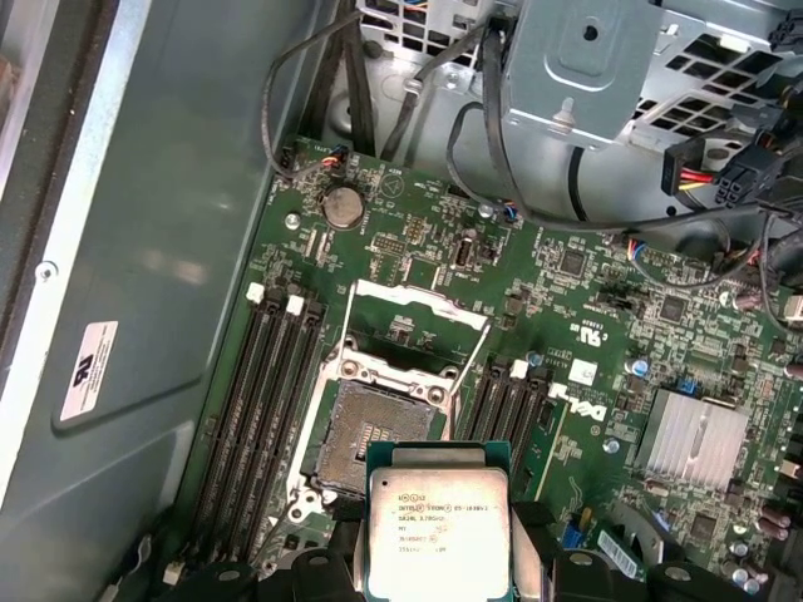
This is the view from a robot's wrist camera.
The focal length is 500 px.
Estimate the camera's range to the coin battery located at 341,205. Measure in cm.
~25.5 cm.

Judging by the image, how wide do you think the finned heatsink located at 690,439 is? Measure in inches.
~1.8 in.

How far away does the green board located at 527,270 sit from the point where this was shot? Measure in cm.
~26.0 cm.

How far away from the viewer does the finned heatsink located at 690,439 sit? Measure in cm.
~24.9 cm.

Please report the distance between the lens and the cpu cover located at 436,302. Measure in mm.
~259 mm.

